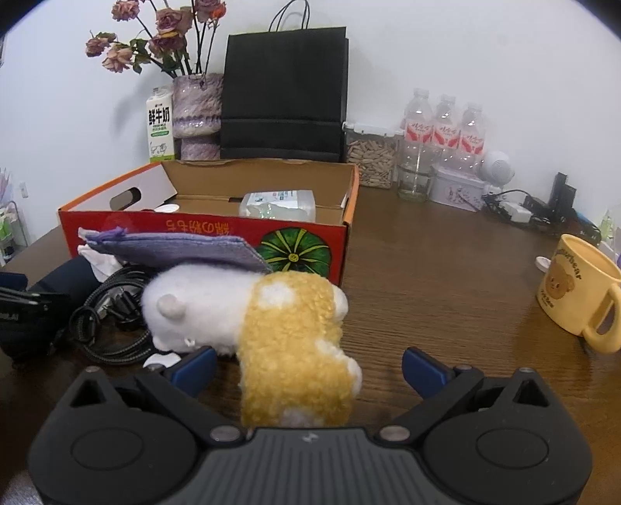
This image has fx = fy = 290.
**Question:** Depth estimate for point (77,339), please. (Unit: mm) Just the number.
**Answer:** 161

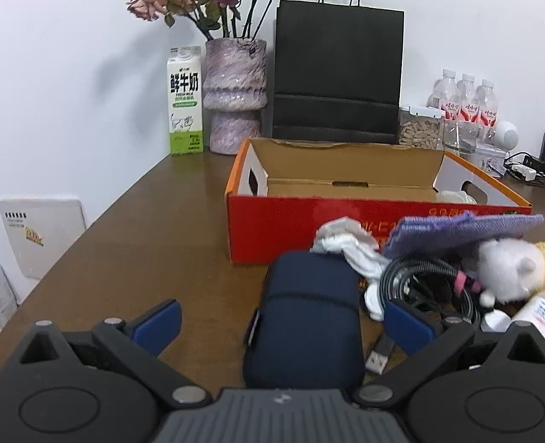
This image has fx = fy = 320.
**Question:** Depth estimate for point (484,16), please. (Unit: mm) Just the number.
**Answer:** 560

